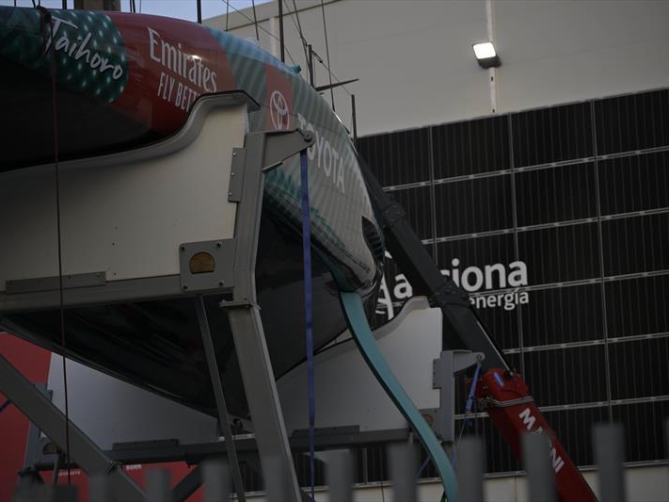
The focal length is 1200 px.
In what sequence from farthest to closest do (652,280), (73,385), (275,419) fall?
(652,280) → (73,385) → (275,419)

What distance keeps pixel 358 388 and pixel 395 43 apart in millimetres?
12684

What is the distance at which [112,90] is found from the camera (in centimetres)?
686

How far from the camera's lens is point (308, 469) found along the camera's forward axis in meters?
20.4

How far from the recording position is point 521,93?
21.4m

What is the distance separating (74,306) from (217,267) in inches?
37.5

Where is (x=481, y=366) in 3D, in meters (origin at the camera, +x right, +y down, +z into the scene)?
(1.65, 1.30, 13.56)

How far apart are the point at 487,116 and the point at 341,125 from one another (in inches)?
450

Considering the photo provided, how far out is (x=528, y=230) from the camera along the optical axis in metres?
20.3

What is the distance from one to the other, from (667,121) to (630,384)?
4.36 metres

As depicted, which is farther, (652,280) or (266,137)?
(652,280)

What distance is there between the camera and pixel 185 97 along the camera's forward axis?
287 inches

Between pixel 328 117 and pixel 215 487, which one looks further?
pixel 328 117

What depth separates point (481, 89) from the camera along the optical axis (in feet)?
71.5

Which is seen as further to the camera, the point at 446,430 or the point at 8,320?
the point at 446,430

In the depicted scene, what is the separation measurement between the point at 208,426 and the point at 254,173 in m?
4.85

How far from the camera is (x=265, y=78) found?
833cm

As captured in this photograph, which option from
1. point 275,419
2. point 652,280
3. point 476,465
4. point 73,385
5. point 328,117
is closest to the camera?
point 476,465

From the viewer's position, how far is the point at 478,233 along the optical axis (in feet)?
68.3

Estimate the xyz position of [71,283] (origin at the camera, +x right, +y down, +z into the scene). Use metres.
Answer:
(-1.54, 0.19, 7.04)

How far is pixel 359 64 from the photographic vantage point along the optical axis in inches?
900

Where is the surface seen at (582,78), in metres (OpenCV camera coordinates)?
(4.31, -2.99, 20.88)

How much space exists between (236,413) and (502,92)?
476 inches
